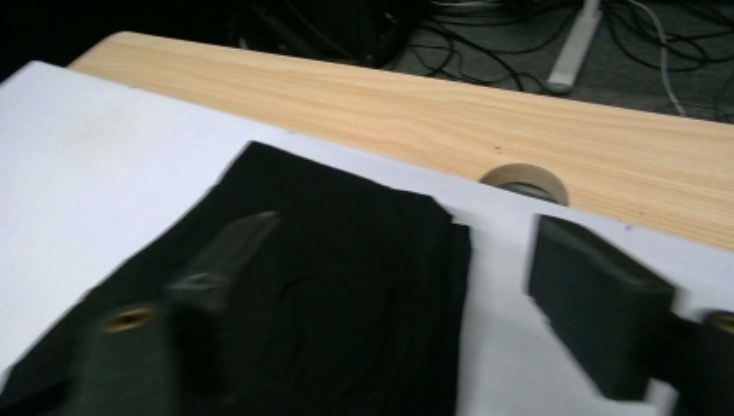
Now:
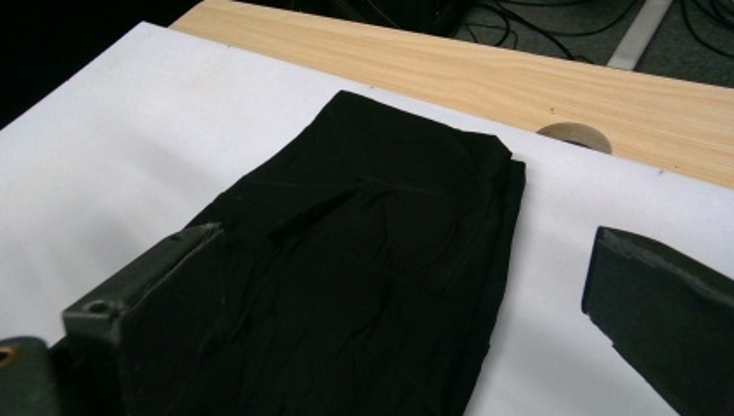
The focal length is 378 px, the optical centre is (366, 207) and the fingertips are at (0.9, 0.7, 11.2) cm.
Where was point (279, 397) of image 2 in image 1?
out of view
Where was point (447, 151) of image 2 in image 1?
[375, 214]
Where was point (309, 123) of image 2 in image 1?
[212, 183]
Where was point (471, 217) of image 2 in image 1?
[408, 308]
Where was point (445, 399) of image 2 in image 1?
out of view
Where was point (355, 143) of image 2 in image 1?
[268, 207]
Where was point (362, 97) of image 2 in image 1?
[277, 150]
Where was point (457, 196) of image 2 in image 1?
[389, 278]
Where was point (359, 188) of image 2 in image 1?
[268, 271]
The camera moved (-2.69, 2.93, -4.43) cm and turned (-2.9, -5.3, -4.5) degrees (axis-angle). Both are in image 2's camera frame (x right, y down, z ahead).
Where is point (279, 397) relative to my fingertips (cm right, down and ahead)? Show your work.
Same point in image 1: out of view, so can't triangulate
Depth by eye ≈ 17.8 cm
Right of the camera = (x - centre x) · depth / focal length = (279 - 366) · 17.8 / 378 = -4.1 cm
Down from the camera = (y - centre y) · depth / focal length = (397 - 207) · 17.8 / 378 = 8.9 cm
From the fingertips = (right, down, depth) - fingertips = (-4.1, 8.9, 17.8) - (0.9, 0.7, 11.2) = (-5.0, 8.2, 6.6) cm
Would the fingertips close on that exact spot? no
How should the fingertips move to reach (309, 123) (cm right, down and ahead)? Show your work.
Same point in image 1: (212, 183)
Lens distortion: small
Corrected for the turn = (212, 183) rotated by (2.9, 5.3, 4.5) degrees = (254, 154)
Shift in x = 254 - 309 = -55 px
Pixels from centre = 254 - 366 = -112 px
Depth = (focal length · move right - pixels from centre · move ahead) / shift = (378 · (-2.69) - (-112) · (-4.43)) / (-55) = (-1016.82 - 496.16) / (-55) = -1512.98 / (-55) = 27.5 cm
Right of the camera = (x - centre x) · depth / focal length = (309 - 366) · 27.5 / 378 = -4.1 cm
Down from the camera = (y - centre y) · depth / focal length = (123 - 207) · 27.5 / 378 = -6.1 cm
From the fingertips = (right, down, depth) - fingertips = (-4.1, -6.1, 27.5) - (0.9, 0.7, 11.2) = (-5.0, -6.8, 16.3) cm
Would the fingertips close on that exact spot? no
